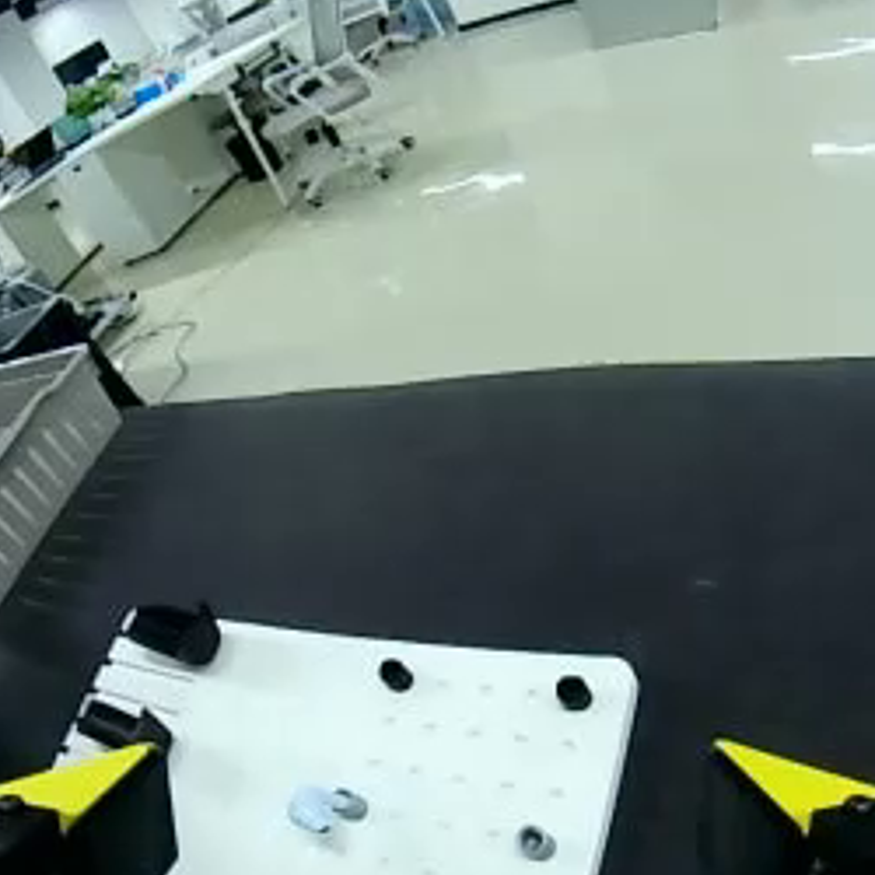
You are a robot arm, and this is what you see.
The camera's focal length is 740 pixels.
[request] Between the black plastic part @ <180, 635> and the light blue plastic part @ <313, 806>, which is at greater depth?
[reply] black plastic part
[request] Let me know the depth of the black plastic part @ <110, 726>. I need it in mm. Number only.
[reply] 331
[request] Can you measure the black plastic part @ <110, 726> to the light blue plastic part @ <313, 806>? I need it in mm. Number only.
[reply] 127
